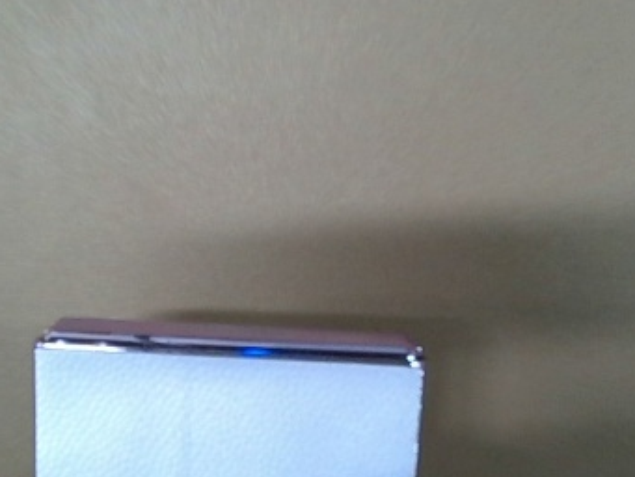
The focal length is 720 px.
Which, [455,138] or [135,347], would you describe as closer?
[135,347]

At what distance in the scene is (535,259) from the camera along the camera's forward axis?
0.592 feet

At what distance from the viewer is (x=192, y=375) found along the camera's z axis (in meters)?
0.132

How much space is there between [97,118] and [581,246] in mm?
124

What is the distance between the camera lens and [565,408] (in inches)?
7.24

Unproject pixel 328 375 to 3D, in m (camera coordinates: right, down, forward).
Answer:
(0.002, 0.025, 0.133)

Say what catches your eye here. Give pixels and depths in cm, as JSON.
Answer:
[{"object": "phone", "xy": [229, 435], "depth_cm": 13.4}]

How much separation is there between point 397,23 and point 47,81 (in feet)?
0.289

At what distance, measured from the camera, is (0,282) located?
0.184 metres

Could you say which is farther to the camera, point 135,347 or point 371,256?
point 371,256

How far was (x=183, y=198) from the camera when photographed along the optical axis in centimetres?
18.1

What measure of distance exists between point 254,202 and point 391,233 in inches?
1.38

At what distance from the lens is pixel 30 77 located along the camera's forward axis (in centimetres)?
17.9

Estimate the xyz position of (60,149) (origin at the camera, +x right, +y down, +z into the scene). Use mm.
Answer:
(-65, -22, 180)

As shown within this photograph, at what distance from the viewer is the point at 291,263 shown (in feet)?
0.596

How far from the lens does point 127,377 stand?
13.2 centimetres

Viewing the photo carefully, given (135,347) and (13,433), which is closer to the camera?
(135,347)

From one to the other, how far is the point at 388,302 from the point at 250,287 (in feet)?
0.115
